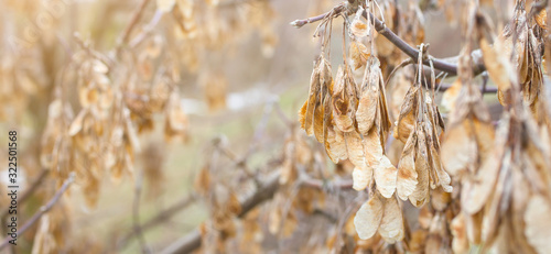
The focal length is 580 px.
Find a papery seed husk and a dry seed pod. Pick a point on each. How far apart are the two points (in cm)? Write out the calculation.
Papery seed husk: at (496, 206), depth ~ 21.0 cm
Dry seed pod: at (368, 99), depth ~ 27.7 cm
Gap across the image ~ 5.5 cm
Depth gap = 27.7 - 21.0 = 6.7 cm
Straight-line distance = sqrt(gap across the image**2 + depth gap**2) = sqrt(5.5**2 + 6.7**2) = 8.7 cm
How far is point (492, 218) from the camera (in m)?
0.210
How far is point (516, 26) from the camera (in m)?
0.284
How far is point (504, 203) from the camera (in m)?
0.209
